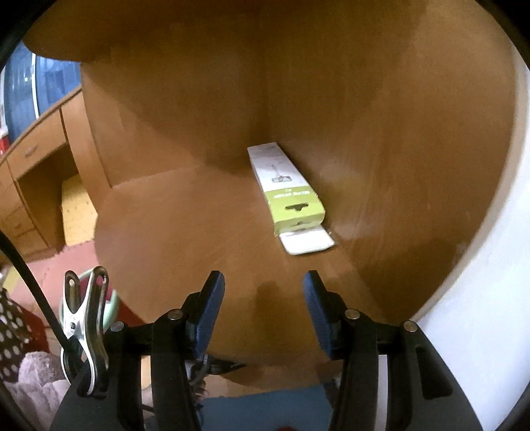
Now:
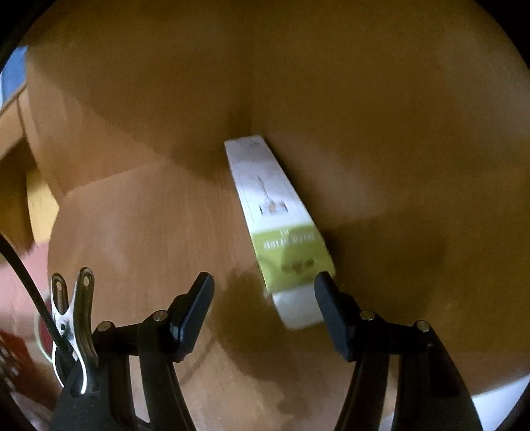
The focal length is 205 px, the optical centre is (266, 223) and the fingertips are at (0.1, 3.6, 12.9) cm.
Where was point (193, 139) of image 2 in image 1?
[223, 147]
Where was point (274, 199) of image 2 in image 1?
[282, 175]
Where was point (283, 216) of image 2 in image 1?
[287, 183]
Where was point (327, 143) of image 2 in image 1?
[323, 139]
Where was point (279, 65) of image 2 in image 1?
[284, 90]
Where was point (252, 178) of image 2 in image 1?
[267, 165]
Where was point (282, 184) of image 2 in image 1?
[288, 167]
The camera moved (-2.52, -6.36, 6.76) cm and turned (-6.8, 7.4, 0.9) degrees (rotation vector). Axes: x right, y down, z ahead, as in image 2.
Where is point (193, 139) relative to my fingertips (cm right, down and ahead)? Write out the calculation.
In image 1: (223, 147)
Lens distortion: too large to triangulate
Depth by eye ≈ 29.3 cm
Right of the camera ≈ -11.7 cm
Down from the camera ≈ -13.5 cm
From the fingertips = (right, down, depth) − fingertips = (-11.7, -13.5, 29.3) − (0.1, 3.6, 12.9) = (-11.8, -17.1, 16.4) cm
Between the fingers? no
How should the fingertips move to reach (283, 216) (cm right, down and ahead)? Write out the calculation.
In image 1: (287, 183)
Lens distortion: small
With the camera's turn undone = (287, 183) rotated by (6.8, -7.4, -0.9) degrees = (260, 157)
Parallax in y = 157 − 216 = -59 px
Pixels from centre = 157 − 223 = -66 px
Depth = (focal length × move down − pixels from centre × move ahead) ÷ parallax = (205 × (-6.36) − (-66) × 6.76) ÷ (-59) = (-1303.8 − (-446.16)) ÷ (-59) = -857.64 ÷ (-59) = 14.5 cm
Right of the camera = (x − centre x) × depth ÷ focal length = (283 − 266) × 14.5 ÷ 205 = 1.2 cm
Down from the camera = (y − centre y) × depth ÷ focal length = (216 − 223) × 14.5 ÷ 205 = -0.5 cm
From the fingertips = (right, down, depth) − fingertips = (1.2, -0.5, 14.5) − (0.1, 3.6, 12.9) = (1.1, -4.1, 1.6) cm
Between the fingers? no
